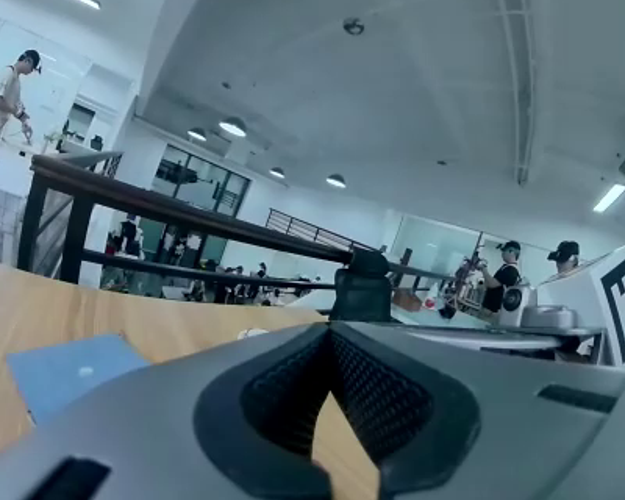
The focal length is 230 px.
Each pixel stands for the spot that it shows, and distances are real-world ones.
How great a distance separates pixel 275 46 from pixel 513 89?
130.72 inches

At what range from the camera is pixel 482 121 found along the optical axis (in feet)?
9.27

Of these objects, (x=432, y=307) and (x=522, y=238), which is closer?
(x=432, y=307)

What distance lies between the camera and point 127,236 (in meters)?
5.47

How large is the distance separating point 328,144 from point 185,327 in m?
5.58

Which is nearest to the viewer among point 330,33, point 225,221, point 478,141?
point 225,221

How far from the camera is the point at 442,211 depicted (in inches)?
187.50

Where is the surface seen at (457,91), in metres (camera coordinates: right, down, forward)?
(2.019, -2.130, 2.465)

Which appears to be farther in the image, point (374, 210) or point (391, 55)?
point (374, 210)

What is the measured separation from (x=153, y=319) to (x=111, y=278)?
15.134 ft

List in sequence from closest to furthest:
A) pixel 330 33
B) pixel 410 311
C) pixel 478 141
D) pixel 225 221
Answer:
pixel 225 221
pixel 410 311
pixel 330 33
pixel 478 141

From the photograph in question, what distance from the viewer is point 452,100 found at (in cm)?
267.8

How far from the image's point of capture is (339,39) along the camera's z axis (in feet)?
7.36

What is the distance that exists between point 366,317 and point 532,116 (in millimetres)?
3488

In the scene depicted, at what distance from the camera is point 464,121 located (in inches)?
118.21

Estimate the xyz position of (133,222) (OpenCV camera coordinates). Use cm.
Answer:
(-493.5, -59.1, 563.5)

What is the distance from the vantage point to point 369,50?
90.62 inches

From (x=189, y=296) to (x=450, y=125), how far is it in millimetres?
5858

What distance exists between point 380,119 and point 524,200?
342.8 centimetres

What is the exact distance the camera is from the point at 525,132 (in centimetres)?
254.4

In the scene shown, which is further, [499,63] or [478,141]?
[478,141]

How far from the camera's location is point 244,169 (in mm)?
6852

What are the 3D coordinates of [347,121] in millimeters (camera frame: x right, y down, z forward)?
(691, -2524, 4148)
